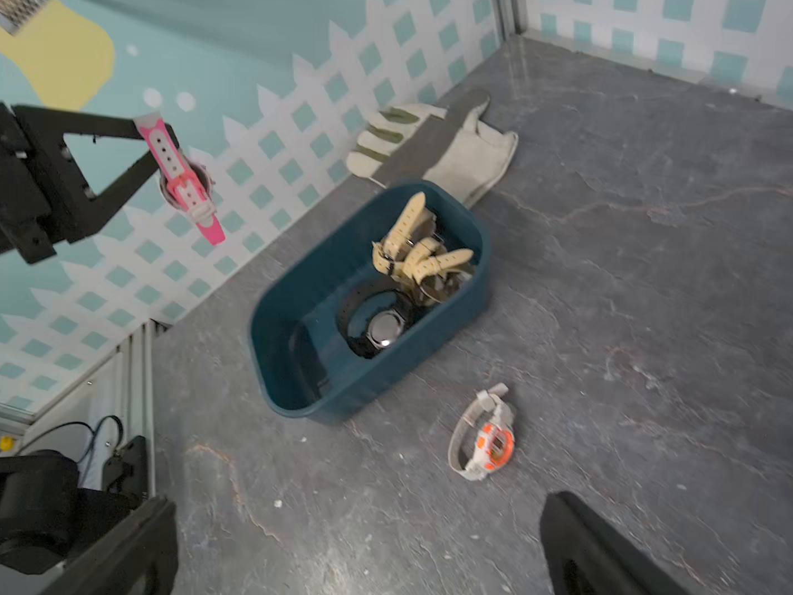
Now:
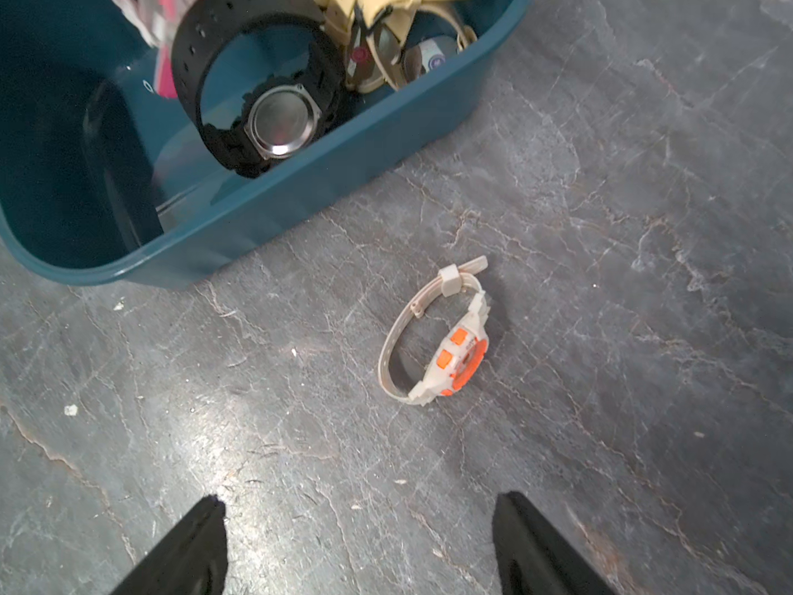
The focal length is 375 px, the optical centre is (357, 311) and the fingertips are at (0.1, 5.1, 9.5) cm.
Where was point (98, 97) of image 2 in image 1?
[296, 331]
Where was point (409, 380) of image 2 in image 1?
[467, 460]
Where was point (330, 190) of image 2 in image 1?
[413, 359]
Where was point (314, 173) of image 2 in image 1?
[403, 351]
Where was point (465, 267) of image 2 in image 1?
[492, 390]
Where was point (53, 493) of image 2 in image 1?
[267, 557]
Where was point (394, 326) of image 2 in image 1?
[456, 431]
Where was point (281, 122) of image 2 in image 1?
[384, 329]
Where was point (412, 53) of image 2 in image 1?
[450, 282]
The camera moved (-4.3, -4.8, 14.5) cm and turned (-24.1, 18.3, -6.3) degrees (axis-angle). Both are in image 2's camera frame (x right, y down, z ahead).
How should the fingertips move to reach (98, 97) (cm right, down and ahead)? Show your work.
Same point in image 1: (296, 331)
Lens distortion: small
Corrected for the turn = (296, 331) rotated by (24.1, -18.3, 6.3) degrees = (157, 142)
Shift in x = 157 - 98 = 59 px
Pixels from centre = 157 - 357 = -200 px
Depth = (focal length · move right - pixels from centre · move ahead) / shift = (375 · (-4.3) - (-200) · 14.5) / 59 = (-1612.5 - (-2900)) / 59 = 1287.5 / 59 = 21.8 cm
Right of the camera ≈ -15.1 cm
Down from the camera ≈ -11.6 cm
From the fingertips = (right, down, depth) - fingertips = (-15.1, -11.6, 21.8) - (0.1, 5.1, 9.5) = (-15.2, -16.7, 12.3) cm
Between the fingers? no
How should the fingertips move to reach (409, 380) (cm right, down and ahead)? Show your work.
Same point in image 1: (467, 460)
Lens distortion: small, but non-square pixels can throw off triangulation
Estimated depth ≈ 18.7 cm
Right of the camera ≈ 2.6 cm
Down from the camera ≈ 3.2 cm
From the fingertips = (right, down, depth) - fingertips = (2.6, 3.2, 18.7) - (0.1, 5.1, 9.5) = (2.5, -1.9, 9.2) cm
Between the fingers? no
